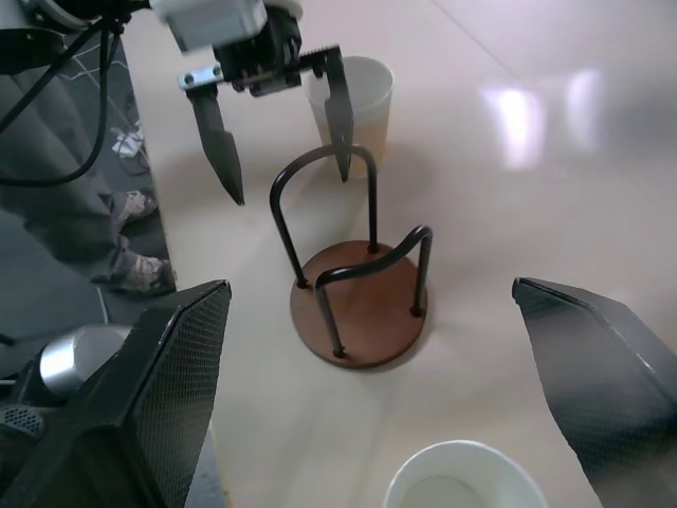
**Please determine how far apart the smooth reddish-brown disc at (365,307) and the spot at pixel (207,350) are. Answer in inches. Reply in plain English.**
9.3 in

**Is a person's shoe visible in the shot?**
Yes, at the left.

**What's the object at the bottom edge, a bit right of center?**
A white cup

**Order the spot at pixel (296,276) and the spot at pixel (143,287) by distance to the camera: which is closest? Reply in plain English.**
That's the spot at pixel (296,276).

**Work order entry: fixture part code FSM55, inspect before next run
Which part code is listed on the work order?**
The part code listed is FSM55.

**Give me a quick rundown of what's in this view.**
A round brown base with two bent black metal loops sits on a shiny pale table, with cups nearby. A second gripper with two dark pointed fingers reaches in from the top, and the camera's own dark jaws show at the left and right. Someone's legs and shoes are visible beside the table on the left.

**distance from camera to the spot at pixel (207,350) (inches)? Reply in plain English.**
It's roughly 3.4 in from the lens.

